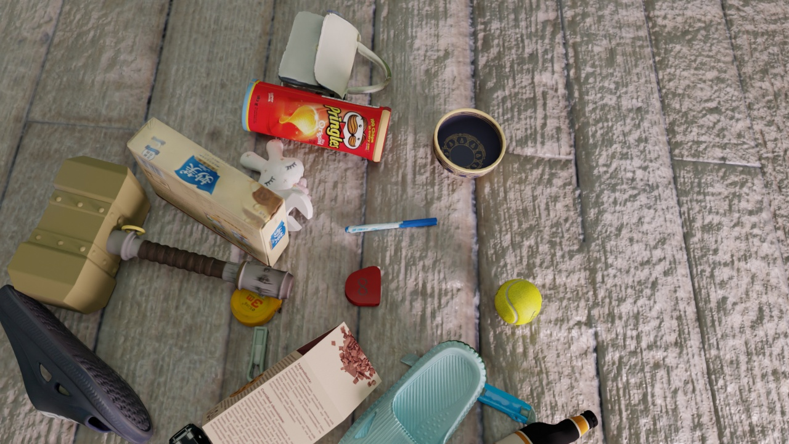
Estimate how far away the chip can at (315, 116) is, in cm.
86.9
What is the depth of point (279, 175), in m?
0.836
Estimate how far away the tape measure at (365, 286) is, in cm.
81.7
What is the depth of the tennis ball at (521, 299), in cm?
81.1
